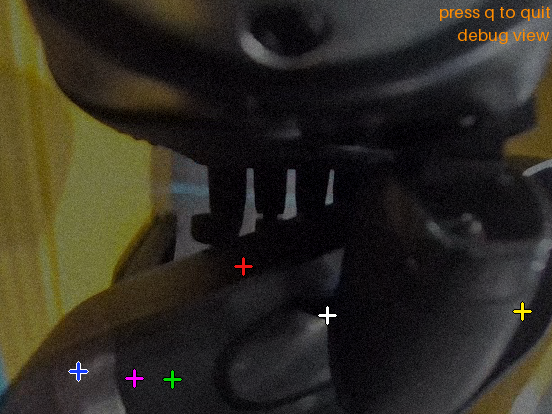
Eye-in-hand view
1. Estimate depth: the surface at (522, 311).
I'd estimate 4.1 cm.
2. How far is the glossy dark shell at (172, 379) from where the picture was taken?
7.7 cm from the camera.
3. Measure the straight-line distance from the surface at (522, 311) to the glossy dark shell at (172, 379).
~8.5 cm
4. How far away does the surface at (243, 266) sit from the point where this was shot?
8.4 cm, roughly.
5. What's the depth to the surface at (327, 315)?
Somewhere near 8.5 cm.
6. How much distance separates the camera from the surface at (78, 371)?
About 6.9 cm from the camera.
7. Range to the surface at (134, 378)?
Around 7.3 cm.
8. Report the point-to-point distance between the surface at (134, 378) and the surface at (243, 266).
About 4.2 cm.
